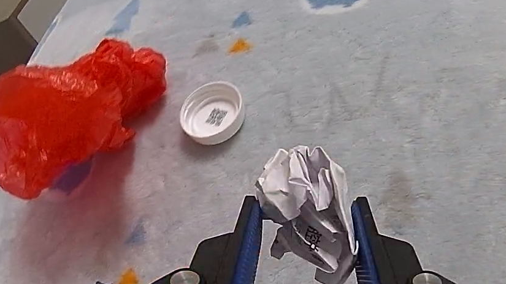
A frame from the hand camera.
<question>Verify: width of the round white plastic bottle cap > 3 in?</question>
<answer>No</answer>
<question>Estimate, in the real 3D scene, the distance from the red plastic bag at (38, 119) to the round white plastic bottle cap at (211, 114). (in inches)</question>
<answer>4.2</answer>
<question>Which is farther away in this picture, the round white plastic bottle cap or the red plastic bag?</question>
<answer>round white plastic bottle cap</answer>
